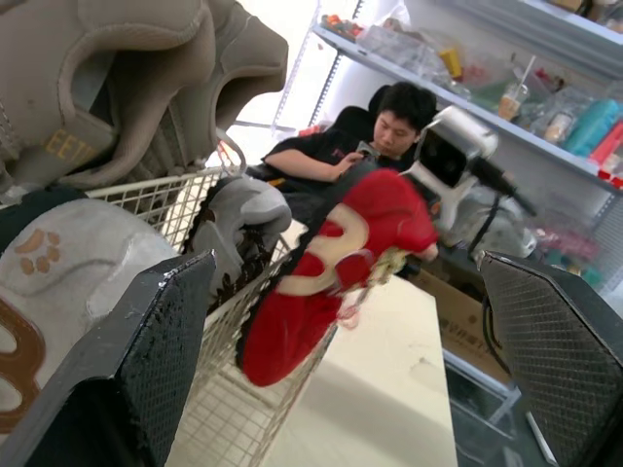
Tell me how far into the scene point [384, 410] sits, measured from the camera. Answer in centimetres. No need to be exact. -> 42
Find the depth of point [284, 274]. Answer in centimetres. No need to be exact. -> 23
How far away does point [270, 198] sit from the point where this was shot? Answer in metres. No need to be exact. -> 0.26
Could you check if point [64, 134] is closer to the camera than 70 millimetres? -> no
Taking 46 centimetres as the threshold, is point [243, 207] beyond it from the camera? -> no
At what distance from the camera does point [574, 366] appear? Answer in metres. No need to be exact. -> 0.07
